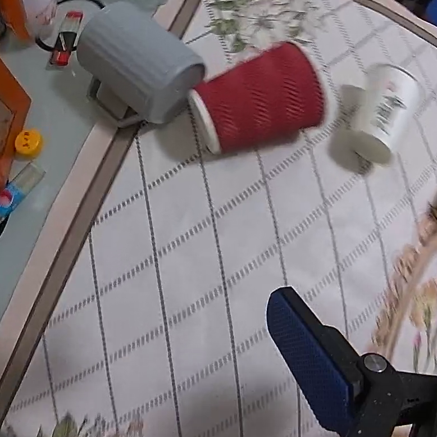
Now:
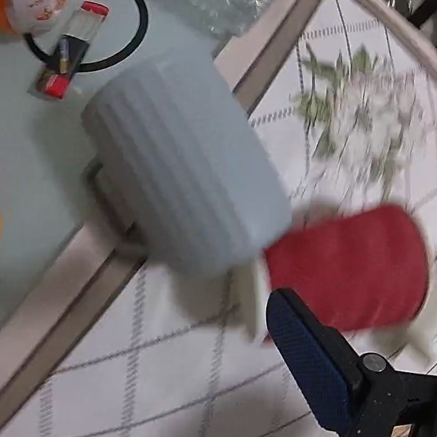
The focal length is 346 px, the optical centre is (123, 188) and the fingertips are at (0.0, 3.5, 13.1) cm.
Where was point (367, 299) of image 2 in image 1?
[273, 102]
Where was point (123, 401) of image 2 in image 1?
[149, 232]
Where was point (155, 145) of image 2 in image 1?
[114, 49]
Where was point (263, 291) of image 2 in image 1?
[204, 114]
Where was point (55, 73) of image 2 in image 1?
[59, 51]
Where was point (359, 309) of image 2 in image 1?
[270, 111]
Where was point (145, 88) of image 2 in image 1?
[102, 27]
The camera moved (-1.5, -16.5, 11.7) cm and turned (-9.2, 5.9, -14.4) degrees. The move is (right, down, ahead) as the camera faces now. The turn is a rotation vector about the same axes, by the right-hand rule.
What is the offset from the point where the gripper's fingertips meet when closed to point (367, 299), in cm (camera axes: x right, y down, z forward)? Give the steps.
In image 1: (273, 102)
Lens distortion: too large to triangulate
Estimated depth ≈ 16.9 cm
Right of the camera ≈ 15.3 cm
Down from the camera ≈ 7.0 cm
From the fingertips = (right, down, depth) - fingertips = (15.3, 7.0, 16.9) - (0.0, 3.5, 13.1) = (15.3, 3.5, 3.8) cm
Between the fingers? no
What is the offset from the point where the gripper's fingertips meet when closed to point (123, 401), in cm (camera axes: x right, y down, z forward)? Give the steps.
In image 1: (149, 232)
Lens distortion: too large to triangulate
Estimated depth ≈ 21.9 cm
Right of the camera ≈ 0.0 cm
Down from the camera ≈ 15.6 cm
From the fingertips = (right, down, depth) - fingertips = (0.0, 15.6, 21.9) - (0.0, 3.5, 13.1) = (0.0, 12.1, 8.8) cm
Between the fingers? no
